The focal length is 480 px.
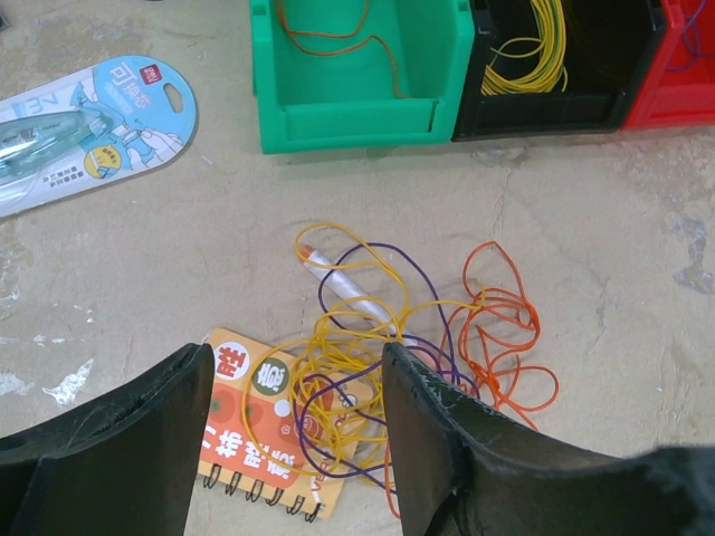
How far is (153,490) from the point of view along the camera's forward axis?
0.297 feet

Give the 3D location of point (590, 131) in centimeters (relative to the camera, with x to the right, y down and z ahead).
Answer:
(15.5, -9.1, 33.3)

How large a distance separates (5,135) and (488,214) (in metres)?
0.307

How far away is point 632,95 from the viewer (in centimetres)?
31.9

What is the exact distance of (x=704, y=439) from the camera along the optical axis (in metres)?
0.340

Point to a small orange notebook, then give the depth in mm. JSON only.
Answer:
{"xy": [270, 437], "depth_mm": 271}

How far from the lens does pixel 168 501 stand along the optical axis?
10.0cm

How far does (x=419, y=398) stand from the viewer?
9.9 centimetres

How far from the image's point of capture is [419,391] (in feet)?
0.335

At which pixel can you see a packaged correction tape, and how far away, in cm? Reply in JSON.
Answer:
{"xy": [57, 134], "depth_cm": 27.0}

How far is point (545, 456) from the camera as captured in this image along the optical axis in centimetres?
6.7

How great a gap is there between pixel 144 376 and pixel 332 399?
189 millimetres

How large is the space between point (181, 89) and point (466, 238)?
0.699 ft

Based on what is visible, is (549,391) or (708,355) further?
(708,355)

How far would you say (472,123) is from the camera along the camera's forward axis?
304 mm

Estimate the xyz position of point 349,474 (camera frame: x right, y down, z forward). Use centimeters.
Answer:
(-0.5, 11.5, 26.6)

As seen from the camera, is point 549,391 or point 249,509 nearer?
point 249,509

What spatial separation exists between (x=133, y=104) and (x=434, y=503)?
0.997 ft

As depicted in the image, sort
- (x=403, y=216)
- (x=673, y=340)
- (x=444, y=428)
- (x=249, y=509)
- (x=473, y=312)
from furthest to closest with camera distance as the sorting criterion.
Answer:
1. (x=673, y=340)
2. (x=403, y=216)
3. (x=473, y=312)
4. (x=249, y=509)
5. (x=444, y=428)
